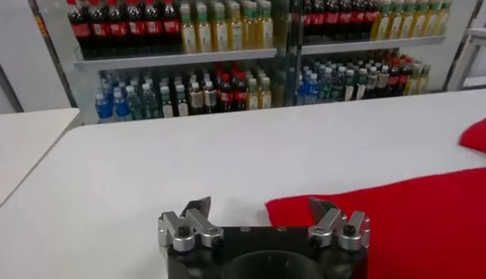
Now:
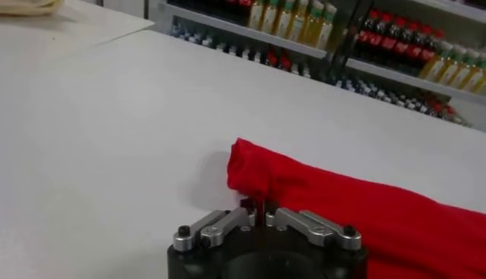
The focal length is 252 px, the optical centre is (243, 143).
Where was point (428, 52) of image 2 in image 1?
[371, 13]
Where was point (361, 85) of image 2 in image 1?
[320, 67]
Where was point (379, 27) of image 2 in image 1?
[318, 5]
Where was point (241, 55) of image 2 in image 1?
[189, 84]
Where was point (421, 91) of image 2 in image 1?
[372, 51]
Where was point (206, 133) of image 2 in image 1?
out of view
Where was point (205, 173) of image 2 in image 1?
out of view
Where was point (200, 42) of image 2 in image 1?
[140, 90]
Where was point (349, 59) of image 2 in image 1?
[302, 47]
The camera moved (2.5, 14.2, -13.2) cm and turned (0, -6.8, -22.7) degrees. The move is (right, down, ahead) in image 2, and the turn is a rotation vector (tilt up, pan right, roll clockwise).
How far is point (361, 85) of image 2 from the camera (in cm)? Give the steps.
In image 1: (320, 67)
Lens distortion: small
With the camera's turn undone = (320, 67) rotated by (0, 6.8, 22.7) degrees = (378, 107)
Disparity in y = 107 - 85 = 22 px
Pixels from centre = 107 - 143 = -36 px
Depth = (focal length · move down - pixels from centre · move ahead) / disparity = (252 · 14.2 - (-36) · (-13.2)) / 22 = (3578.4 - 475.2) / 22 = 3103.2 / 22 = 141.1 cm
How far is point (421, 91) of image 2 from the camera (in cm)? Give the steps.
In image 1: (372, 51)
Lens distortion: small
With the camera's turn undone = (372, 51) rotated by (0, 6.8, 22.7) degrees = (440, 111)
Disparity in y = 111 - 91 = 20 px
Pixels from centre = 111 - 143 = -32 px
Depth = (focal length · move down - pixels from centre · move ahead) / disparity = (252 · 14.2 - (-32) · (-13.2)) / 20 = (3578.4 - 422.4) / 20 = 3156 / 20 = 157.8 cm
